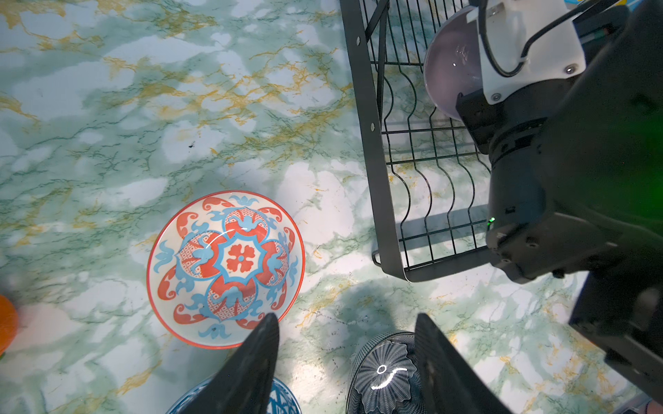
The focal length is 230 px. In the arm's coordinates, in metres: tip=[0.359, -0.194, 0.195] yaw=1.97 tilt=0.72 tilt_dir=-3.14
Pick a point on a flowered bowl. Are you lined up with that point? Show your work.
Flowered bowl: at (226, 256)
Where the gripper would land if lowered vertically: (298, 278)
Gap right in the picture ≈ -0.068 m
Gap up in the picture ≈ 0.018 m
Picture right, in the arm's axes = (cos(yaw), sin(yaw)) = (cos(1.97), sin(1.97)) = (-0.389, 0.921)
Picture up, in the arm's axes = (-sin(yaw), cos(yaw)) = (-0.921, -0.389)
Move = gap right × picture right + gap up × picture up = -0.068 × (-0.389, 0.921) + 0.018 × (-0.921, -0.389) = (0.010, -0.070) m
Goal = tip + move = (0.359, -0.194) + (0.010, -0.070) = (0.369, -0.264) m
Distance to move = √(0.010² + (-0.070)²) = 0.071 m
Lined up (within 0.02 m)? 0.071 ≥ 0.02, so no
